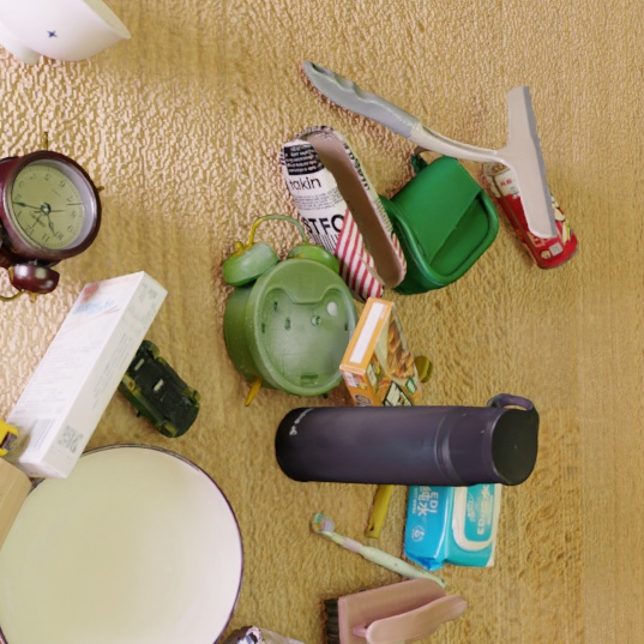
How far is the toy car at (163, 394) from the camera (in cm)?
85.2
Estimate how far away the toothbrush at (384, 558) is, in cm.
105.4
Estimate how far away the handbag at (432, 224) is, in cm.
106.6
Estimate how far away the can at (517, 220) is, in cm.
118.8
